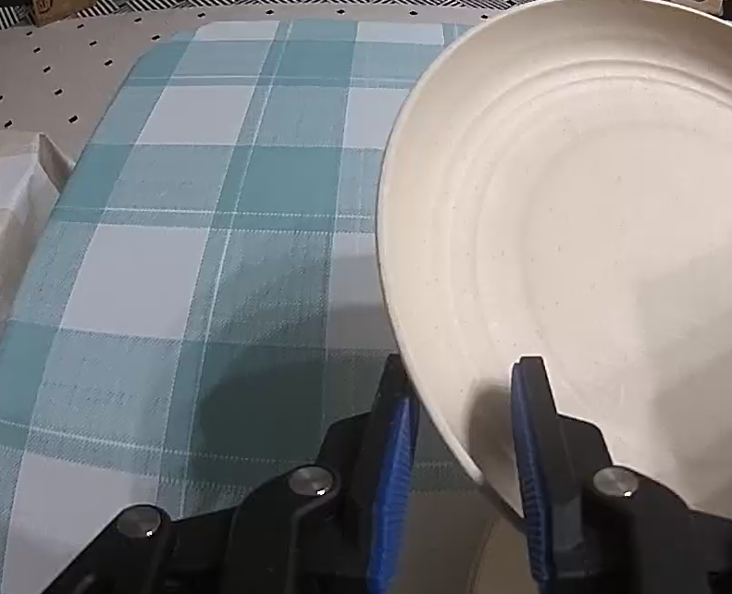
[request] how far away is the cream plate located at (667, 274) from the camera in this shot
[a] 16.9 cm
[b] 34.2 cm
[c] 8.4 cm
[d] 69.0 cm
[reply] a
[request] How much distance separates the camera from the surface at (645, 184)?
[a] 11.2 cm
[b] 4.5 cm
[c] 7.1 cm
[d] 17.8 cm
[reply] d
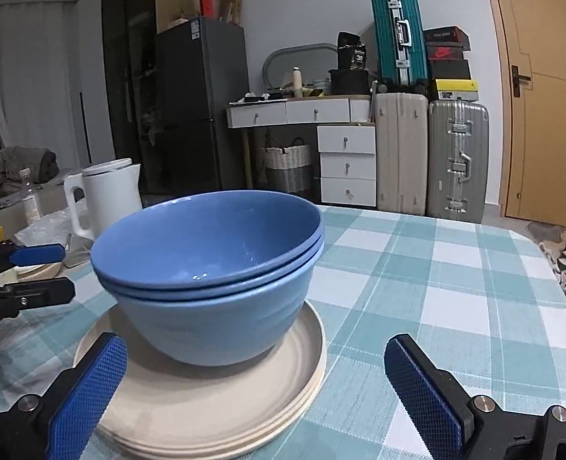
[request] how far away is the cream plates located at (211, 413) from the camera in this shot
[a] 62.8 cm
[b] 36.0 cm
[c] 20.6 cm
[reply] c
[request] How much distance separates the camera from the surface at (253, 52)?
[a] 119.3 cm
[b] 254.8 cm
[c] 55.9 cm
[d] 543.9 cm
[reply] b
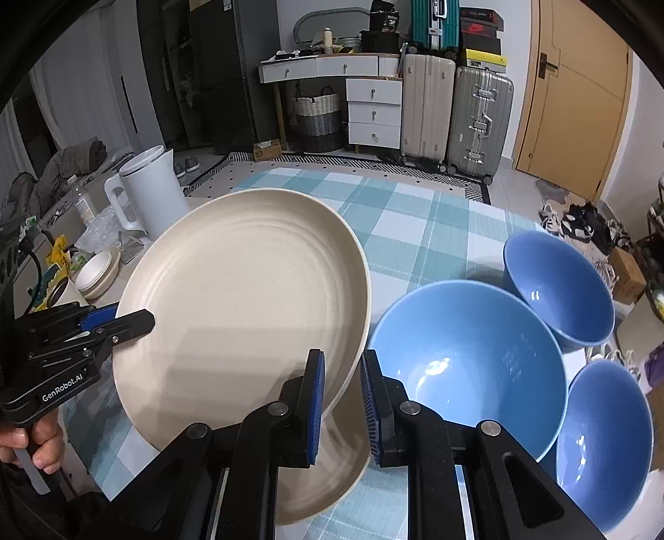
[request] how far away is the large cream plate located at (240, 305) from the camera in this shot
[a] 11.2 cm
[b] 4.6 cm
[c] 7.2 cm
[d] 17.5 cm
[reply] d
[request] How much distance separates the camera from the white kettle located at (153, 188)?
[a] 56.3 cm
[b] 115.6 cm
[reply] a
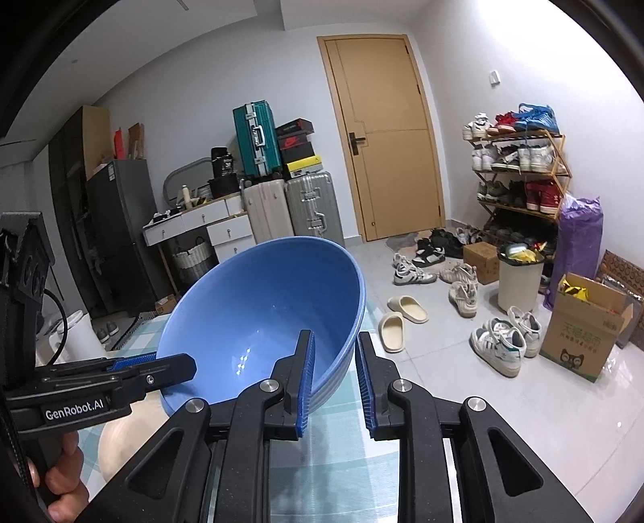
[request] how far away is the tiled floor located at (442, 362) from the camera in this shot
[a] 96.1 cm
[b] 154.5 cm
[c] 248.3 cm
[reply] a
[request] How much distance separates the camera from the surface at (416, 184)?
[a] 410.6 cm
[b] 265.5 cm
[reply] b
